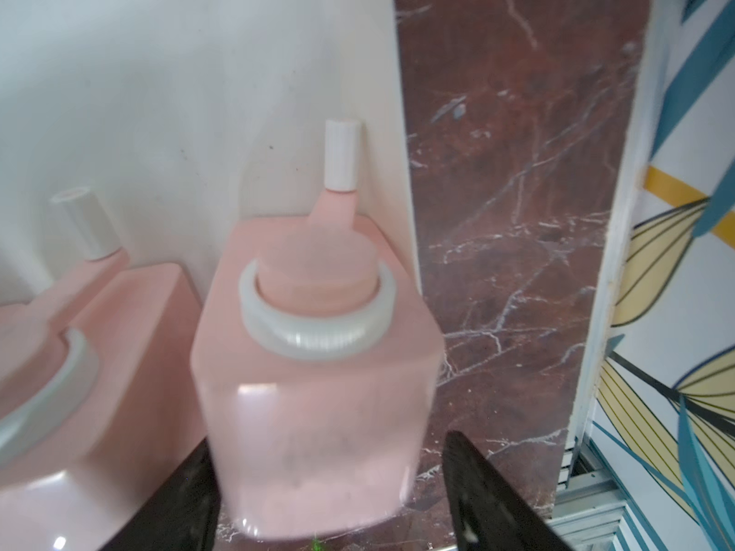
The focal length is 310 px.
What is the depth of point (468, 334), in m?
0.172
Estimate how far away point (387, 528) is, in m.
0.281
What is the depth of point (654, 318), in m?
0.216
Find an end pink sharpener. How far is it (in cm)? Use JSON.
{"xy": [314, 381], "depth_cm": 5.8}
